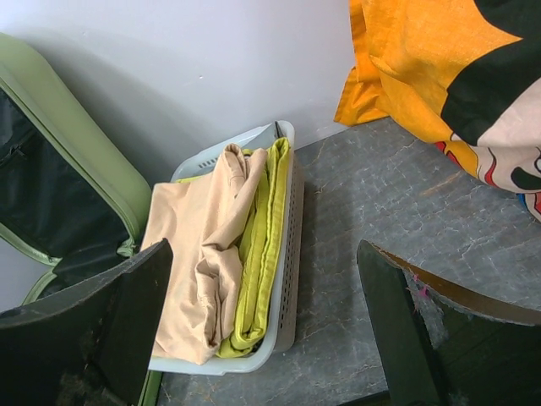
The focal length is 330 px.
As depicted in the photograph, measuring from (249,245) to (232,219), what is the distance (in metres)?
0.037

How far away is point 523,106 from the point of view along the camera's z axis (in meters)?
0.239

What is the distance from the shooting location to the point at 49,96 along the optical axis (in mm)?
469

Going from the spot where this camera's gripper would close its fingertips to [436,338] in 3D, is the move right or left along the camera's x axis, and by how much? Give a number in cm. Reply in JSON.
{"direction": "right", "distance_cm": 4.4}

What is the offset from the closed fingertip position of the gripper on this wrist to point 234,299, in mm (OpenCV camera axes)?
(-33, 75, 184)

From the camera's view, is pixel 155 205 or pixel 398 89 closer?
pixel 398 89

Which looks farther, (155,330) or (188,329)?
(188,329)

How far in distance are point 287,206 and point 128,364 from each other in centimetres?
31.3

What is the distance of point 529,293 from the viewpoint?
312mm

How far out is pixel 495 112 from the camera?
259mm

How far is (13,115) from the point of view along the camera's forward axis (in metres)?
0.479

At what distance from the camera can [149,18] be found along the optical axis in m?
0.458

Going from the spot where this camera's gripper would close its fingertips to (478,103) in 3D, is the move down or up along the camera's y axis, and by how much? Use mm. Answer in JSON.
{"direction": "up", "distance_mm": 102}

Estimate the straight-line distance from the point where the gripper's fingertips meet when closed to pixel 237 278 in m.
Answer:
0.205

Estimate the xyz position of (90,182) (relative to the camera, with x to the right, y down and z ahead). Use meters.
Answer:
(-0.268, -0.032, 0.495)

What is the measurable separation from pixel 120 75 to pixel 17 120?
165 mm

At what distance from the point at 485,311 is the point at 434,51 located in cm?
26.7

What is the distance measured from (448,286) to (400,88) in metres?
0.377

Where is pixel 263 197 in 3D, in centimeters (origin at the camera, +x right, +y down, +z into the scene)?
(-0.7, -0.8, 41.0)

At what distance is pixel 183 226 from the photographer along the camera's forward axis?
49.1cm

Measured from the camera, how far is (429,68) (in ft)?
0.947

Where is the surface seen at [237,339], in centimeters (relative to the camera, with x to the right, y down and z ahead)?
(-3.0, 13.1, 31.7)

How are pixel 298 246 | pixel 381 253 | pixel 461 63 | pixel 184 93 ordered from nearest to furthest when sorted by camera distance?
pixel 381 253 < pixel 461 63 < pixel 298 246 < pixel 184 93

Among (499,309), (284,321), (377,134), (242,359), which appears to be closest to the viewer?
(499,309)

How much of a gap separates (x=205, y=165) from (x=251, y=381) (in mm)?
357

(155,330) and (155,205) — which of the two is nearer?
(155,330)

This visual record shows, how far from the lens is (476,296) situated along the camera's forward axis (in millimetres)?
86
